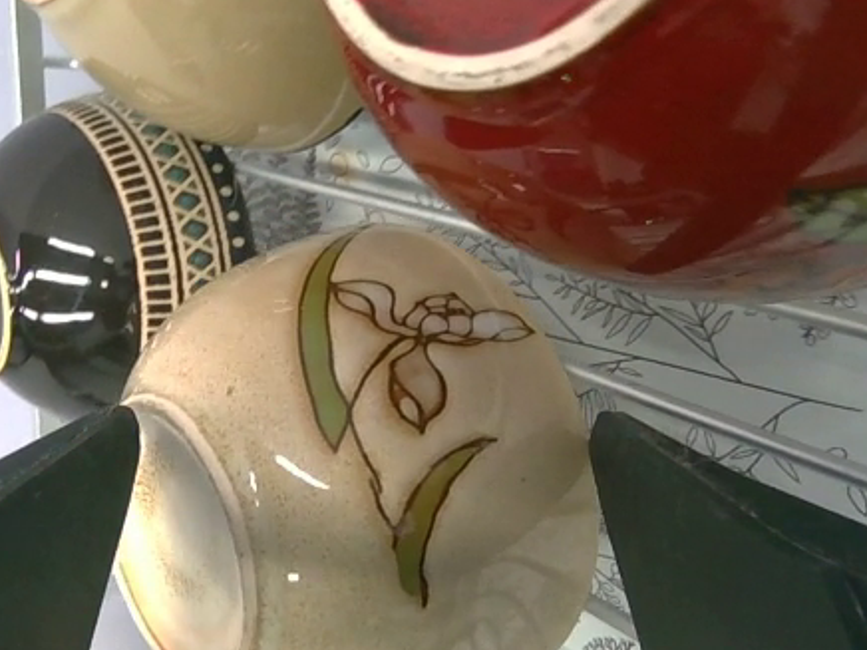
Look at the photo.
[request] If you cut the picture in two and binned the half with the part of the red bowl at (710, 74), which half, left or right, did you bin? Format: JSON
[reply] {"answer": "right"}
[request] Poking the red bowl at (710, 74) so it moves toward the image's vertical centre line: left or right side? Format: JSON
[reply] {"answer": "right"}
